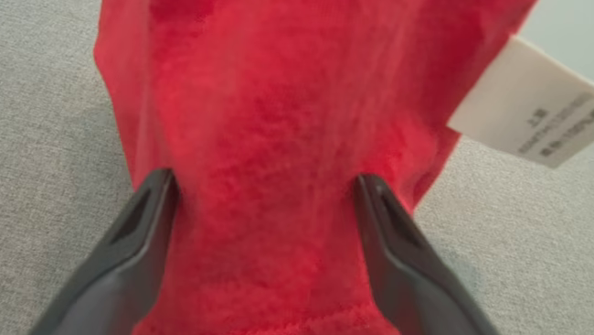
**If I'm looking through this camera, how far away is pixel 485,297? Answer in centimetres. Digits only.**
27

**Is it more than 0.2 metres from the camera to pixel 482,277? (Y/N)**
Y

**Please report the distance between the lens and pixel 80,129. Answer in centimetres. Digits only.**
23

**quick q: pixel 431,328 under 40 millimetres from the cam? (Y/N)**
N

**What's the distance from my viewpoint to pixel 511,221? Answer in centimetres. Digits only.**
33

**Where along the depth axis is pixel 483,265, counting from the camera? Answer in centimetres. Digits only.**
28

